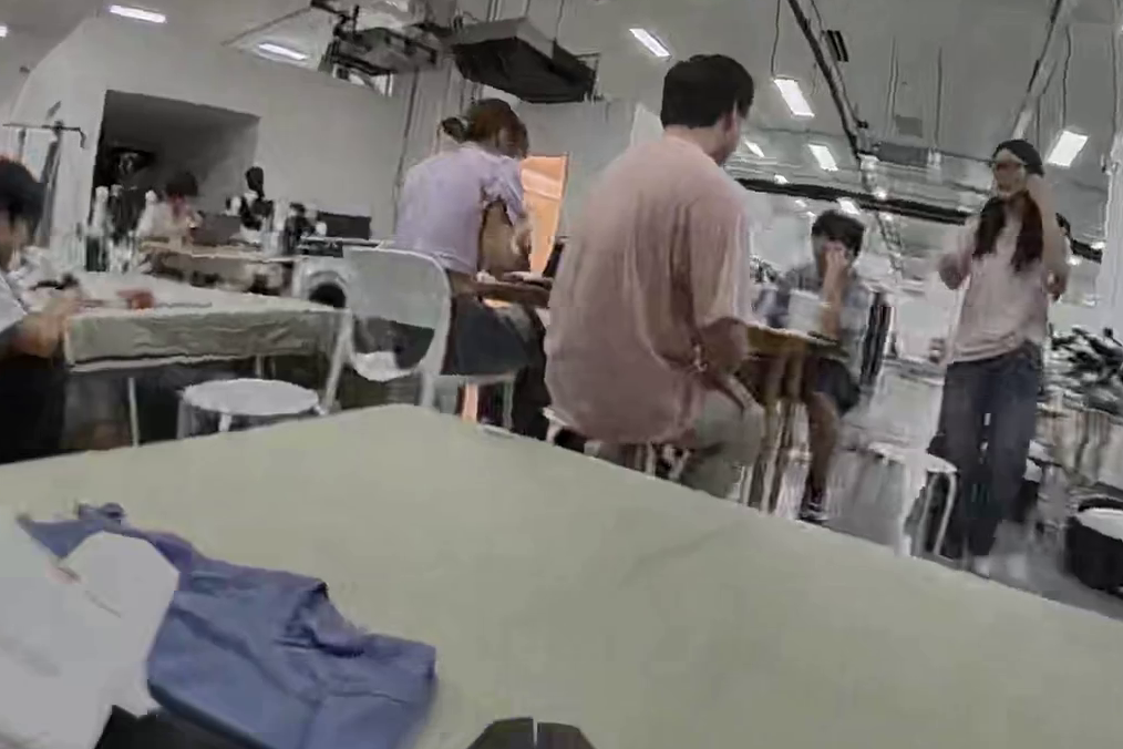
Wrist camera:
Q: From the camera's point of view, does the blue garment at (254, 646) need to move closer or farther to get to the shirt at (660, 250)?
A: Farther.
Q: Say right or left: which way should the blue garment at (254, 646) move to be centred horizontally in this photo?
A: Right.
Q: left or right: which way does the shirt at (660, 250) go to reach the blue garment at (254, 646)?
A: Left.
